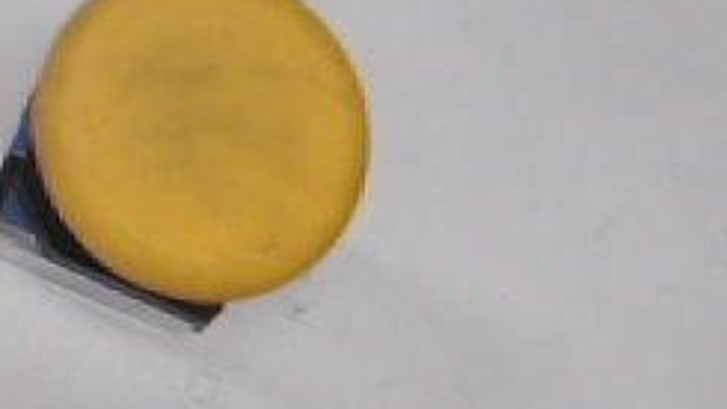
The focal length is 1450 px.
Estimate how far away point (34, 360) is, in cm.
23.0
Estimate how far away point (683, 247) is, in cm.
26.5
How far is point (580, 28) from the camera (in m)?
0.261
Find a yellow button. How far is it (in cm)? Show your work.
Location: (200, 108)
Edge pixels: (80, 11), (324, 254)
Span in the image = √((324 - 80)² + (254 - 11)²) = 344 px
True span ≈ 3.8 cm
Depth = focal length × true span / span in the image = 1450 × 3.8 / 344 = 16.0 cm
